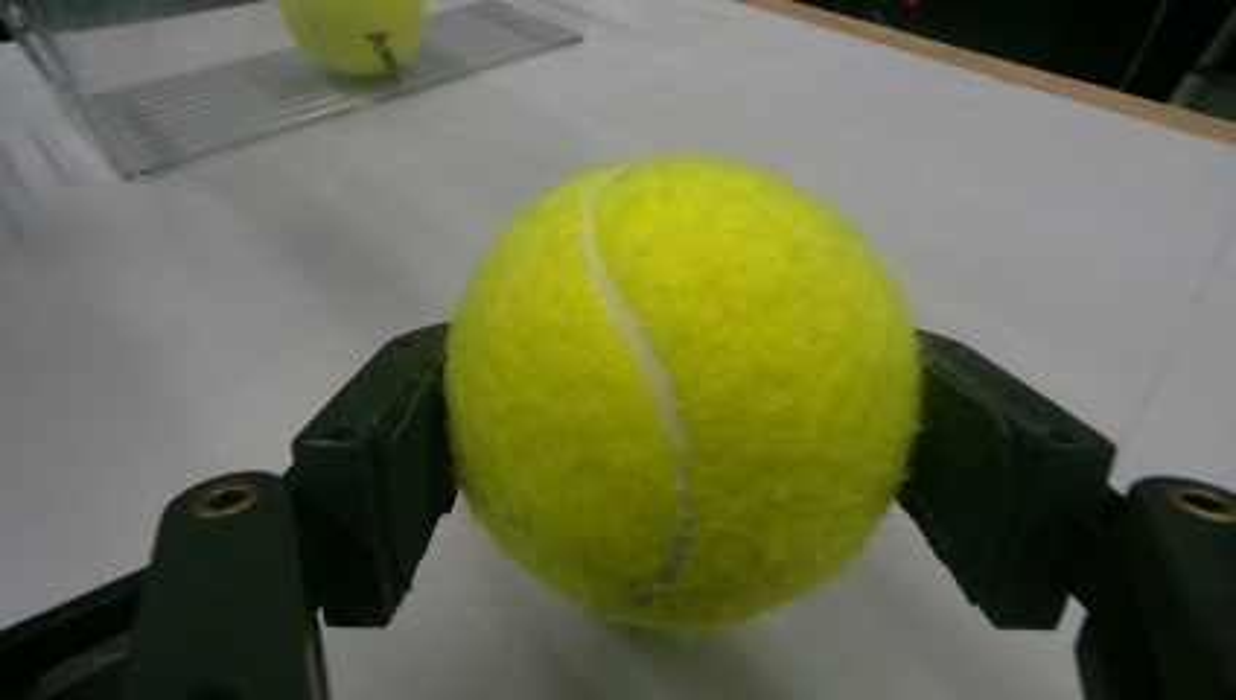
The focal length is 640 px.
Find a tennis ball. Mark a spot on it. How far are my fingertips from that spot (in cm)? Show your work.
Where the fingertips would meet: at (667, 386), depth ≈ 11.2 cm
Tennis ball: at (683, 342), depth ≈ 6.9 cm
Ahead = object depth - fingertip depth = 6.9 - 11.2 = -4.3 cm
Right of the fingertips ≈ -0.2 cm
Down from the fingertips ≈ -0.7 cm
Total distance = √(ahead² + right² + down²) = √((-4.3)² + (-0.2)² + (-0.7)²) = 4.4 cm
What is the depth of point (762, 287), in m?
0.07
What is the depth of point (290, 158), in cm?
26.2
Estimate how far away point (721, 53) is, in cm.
36.5
